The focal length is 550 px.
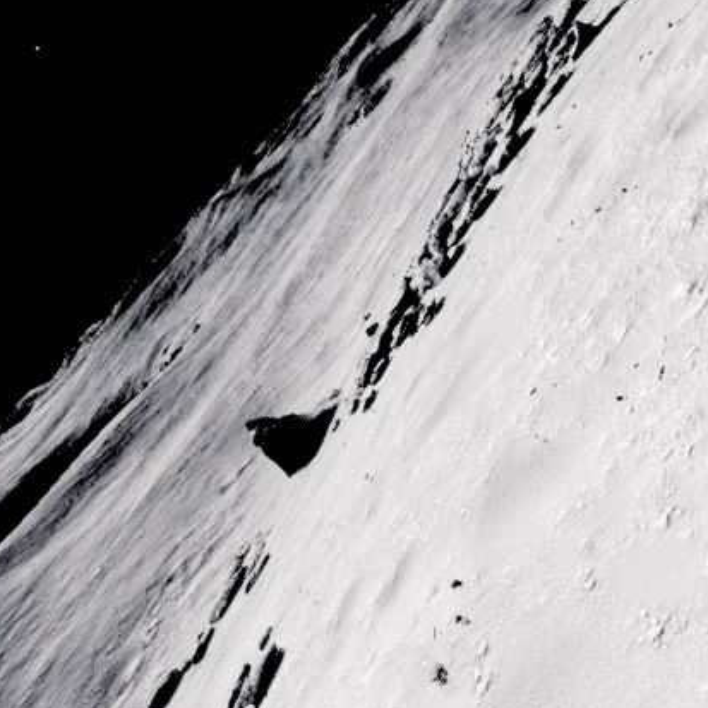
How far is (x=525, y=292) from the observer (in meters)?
5.81

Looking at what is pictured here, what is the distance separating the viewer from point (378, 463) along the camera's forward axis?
738 cm

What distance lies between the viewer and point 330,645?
15.5 ft

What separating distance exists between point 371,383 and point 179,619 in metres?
11.7

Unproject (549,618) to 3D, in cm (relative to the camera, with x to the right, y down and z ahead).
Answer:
(82, 113, 232)

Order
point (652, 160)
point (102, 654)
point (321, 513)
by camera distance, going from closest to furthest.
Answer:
point (652, 160), point (321, 513), point (102, 654)

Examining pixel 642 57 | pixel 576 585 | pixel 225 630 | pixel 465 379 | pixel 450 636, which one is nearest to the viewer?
pixel 576 585

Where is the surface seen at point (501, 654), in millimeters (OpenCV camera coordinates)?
(660, 1368, 2429)

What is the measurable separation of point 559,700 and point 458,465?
2.51 m

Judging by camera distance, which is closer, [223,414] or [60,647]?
[60,647]

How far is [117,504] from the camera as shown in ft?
131

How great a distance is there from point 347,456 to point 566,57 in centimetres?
1120

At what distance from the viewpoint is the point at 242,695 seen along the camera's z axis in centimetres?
624

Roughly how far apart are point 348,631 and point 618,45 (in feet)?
30.5

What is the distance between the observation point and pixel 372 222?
39586mm

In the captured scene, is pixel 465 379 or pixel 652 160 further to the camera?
pixel 465 379

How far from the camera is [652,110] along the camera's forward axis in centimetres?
563

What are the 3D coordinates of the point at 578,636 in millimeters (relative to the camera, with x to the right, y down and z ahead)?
(852, 1096, 2105)

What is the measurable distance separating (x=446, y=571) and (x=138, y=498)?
36.3 m

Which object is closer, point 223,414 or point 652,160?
point 652,160

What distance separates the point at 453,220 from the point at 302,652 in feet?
37.0

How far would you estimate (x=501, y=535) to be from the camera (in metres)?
3.12

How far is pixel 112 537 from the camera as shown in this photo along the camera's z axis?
3204 centimetres
